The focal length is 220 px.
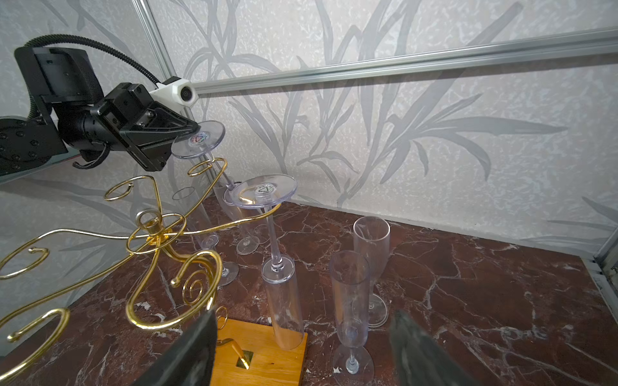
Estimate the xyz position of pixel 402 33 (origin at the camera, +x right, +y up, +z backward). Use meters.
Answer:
(0.209, 0.311, -0.446)

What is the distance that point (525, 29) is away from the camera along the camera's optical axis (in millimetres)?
370

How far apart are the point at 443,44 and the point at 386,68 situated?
0.350 feet

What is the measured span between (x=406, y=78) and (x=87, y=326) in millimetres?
932

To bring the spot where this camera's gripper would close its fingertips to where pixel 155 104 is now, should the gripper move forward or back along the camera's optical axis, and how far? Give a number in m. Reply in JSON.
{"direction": "forward", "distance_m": 0.212}

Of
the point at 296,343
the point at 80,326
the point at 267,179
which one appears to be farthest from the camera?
the point at 80,326

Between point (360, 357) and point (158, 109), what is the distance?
0.495m

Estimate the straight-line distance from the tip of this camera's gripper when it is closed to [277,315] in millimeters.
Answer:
240

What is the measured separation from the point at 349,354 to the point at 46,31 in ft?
3.213

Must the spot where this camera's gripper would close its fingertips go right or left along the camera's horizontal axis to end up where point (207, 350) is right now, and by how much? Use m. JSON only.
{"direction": "left", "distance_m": 0.034}

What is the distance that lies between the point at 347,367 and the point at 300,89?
1.993ft

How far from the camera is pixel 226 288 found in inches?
21.61

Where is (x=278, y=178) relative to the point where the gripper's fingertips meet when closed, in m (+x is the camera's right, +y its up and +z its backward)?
(-0.025, 0.067, -0.156)

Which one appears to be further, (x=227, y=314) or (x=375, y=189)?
(x=375, y=189)

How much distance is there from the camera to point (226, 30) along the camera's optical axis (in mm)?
618

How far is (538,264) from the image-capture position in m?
0.463

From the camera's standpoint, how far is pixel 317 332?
1.412 feet

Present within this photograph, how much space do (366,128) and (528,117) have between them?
31.3 cm

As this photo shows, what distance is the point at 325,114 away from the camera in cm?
61.5

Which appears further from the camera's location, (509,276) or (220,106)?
(220,106)

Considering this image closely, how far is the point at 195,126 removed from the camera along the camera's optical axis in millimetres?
294

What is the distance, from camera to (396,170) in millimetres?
603

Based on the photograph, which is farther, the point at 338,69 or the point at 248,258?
the point at 248,258

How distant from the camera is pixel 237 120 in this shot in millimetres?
771

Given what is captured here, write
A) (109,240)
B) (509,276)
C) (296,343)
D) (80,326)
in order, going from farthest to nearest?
(109,240), (80,326), (509,276), (296,343)

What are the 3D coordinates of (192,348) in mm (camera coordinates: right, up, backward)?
(-36, -48, -72)

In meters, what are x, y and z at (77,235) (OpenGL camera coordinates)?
(-0.654, -0.111, -0.634)
